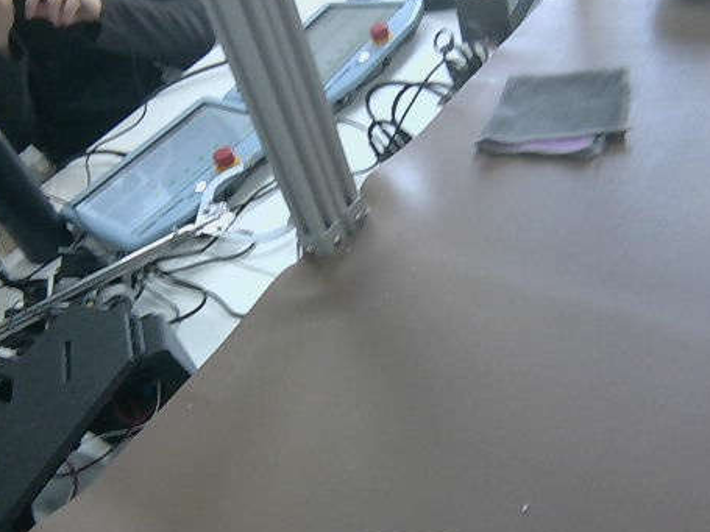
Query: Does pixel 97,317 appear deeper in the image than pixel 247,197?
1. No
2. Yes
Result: 1. No
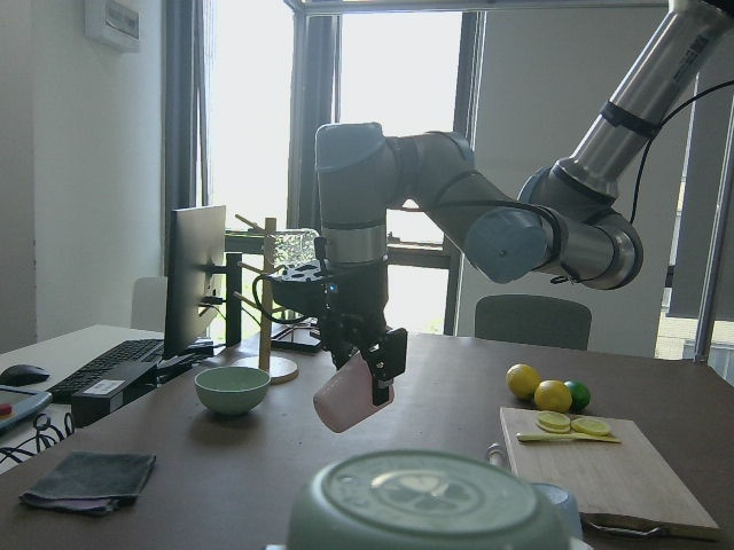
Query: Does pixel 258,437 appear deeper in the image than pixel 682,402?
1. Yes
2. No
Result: 2. No
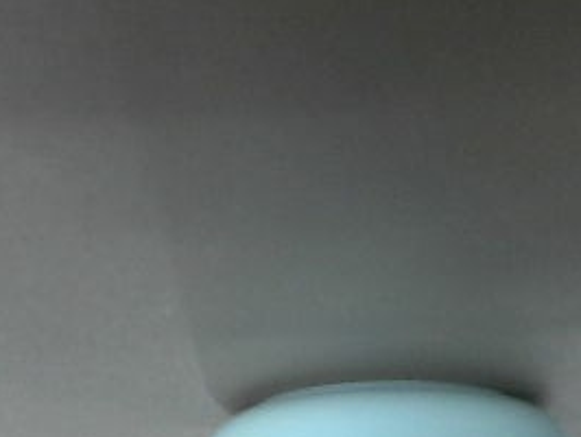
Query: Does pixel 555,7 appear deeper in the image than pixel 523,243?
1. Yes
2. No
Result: 2. No
